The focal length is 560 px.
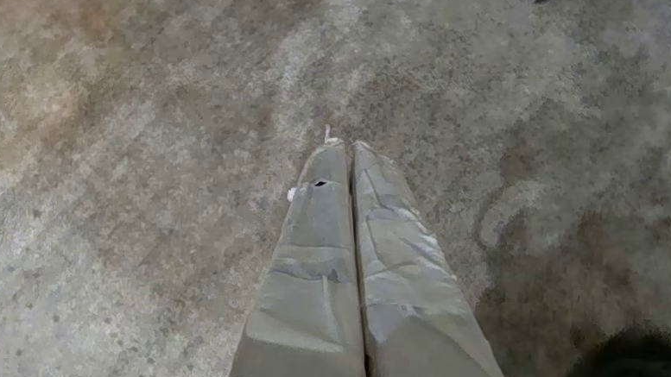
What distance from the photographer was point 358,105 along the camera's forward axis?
583 mm

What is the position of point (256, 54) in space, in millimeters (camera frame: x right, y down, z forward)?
(-84, -139, 578)

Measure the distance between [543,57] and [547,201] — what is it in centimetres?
14.9

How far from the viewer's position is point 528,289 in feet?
1.928

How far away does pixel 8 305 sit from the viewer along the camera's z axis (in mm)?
559

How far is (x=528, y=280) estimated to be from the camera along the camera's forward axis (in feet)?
1.929

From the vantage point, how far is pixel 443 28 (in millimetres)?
589

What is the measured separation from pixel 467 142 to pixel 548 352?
0.756 feet

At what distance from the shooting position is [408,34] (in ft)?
1.926

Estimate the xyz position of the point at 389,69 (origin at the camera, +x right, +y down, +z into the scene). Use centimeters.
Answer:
(5.5, -12.3, 58.5)

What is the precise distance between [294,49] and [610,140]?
33.8 centimetres

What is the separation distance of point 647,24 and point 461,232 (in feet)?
0.950

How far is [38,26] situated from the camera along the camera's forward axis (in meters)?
0.567

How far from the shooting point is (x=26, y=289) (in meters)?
0.560

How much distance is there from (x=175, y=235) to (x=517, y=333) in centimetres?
36.6

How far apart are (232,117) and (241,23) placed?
99 mm

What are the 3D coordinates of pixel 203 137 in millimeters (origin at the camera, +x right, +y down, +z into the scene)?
(-138, -53, 573)

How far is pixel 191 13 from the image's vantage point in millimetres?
576
